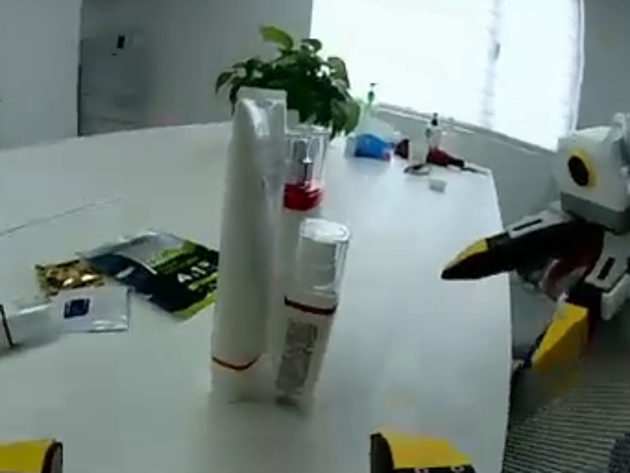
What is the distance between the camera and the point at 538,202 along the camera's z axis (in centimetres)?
209.3

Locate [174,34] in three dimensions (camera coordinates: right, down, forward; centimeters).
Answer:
(-105.0, -168.7, 275.0)

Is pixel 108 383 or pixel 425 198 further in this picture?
pixel 425 198

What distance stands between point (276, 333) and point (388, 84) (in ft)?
7.95

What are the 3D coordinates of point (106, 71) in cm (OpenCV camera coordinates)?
(-189.9, -164.3, 311.8)

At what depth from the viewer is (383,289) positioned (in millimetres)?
423

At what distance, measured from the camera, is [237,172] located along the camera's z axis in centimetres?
17.3

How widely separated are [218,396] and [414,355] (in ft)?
0.56

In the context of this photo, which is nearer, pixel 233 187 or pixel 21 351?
pixel 233 187

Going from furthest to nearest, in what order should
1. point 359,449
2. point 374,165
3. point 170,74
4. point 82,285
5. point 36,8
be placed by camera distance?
point 170,74 > point 36,8 > point 374,165 > point 82,285 > point 359,449

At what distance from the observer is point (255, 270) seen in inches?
7.83

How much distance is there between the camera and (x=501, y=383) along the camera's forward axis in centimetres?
30.0

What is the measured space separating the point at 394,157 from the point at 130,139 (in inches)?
35.54

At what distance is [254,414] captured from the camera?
0.23 meters

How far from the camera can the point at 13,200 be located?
18.76 inches

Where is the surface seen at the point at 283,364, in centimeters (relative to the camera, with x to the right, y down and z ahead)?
(-1.7, 7.5, 22.1)

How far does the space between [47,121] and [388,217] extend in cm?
282.6

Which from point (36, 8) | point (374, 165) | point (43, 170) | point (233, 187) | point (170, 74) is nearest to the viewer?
point (233, 187)

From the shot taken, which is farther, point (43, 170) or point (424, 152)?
point (424, 152)

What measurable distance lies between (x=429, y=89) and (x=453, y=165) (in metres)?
1.01

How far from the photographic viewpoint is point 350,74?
2.42 m

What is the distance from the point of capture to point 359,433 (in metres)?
0.23

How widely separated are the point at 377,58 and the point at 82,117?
2.99m
